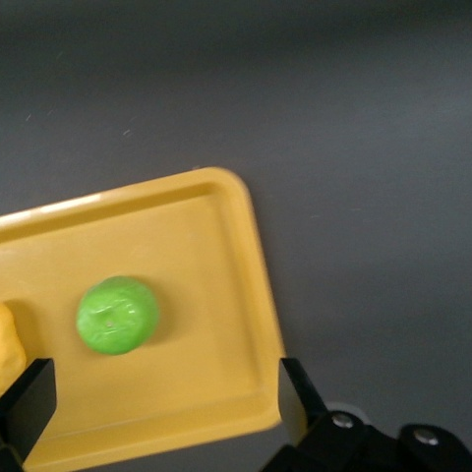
**Does a 0.03 m opening suffice to grasp the green apple across its width? (Y/N)**
N

**Need the farther of the orange-yellow tray and the green apple from the camera.**
The orange-yellow tray

**What is the direct line distance between the green apple at <117, 314> and the orange-yellow tray at <200, 383>?**
0.131 m

